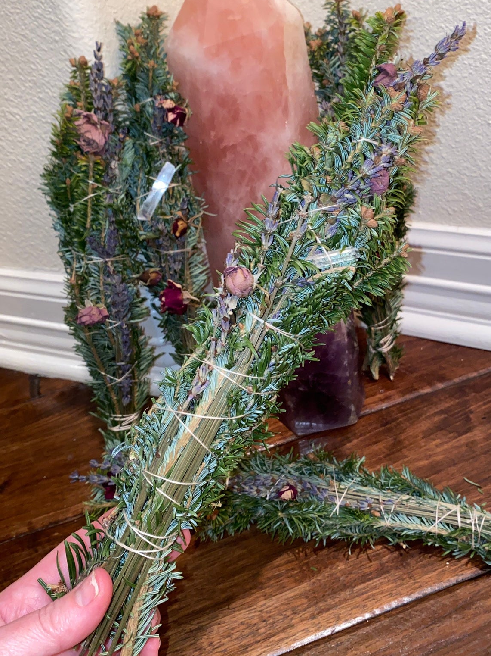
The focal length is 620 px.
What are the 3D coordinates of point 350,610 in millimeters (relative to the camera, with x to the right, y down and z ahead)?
(102, 271, 611)

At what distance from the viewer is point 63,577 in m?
0.49

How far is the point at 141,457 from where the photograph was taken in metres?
0.49

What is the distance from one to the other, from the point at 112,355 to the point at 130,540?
317 mm

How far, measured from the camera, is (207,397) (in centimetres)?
47

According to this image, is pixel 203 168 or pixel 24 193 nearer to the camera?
pixel 203 168

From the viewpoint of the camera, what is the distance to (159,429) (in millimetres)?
484

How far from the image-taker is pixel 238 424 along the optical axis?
1.58ft

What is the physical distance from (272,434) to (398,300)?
0.35 m

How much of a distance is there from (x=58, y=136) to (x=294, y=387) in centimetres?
41

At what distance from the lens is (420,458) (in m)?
0.74

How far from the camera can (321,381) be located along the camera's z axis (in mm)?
760

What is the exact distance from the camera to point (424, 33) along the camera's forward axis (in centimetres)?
72

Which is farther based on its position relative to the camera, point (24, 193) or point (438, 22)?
point (24, 193)

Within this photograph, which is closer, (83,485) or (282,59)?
(282,59)

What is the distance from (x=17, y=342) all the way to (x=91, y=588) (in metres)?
0.64

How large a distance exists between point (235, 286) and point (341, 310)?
0.35ft

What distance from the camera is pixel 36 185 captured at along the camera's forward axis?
837 millimetres

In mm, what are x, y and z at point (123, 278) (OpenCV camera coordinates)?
(-143, -58, 731)

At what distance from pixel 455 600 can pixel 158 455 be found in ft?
1.11

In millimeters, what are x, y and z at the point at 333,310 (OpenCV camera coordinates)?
(72, -15, 508)
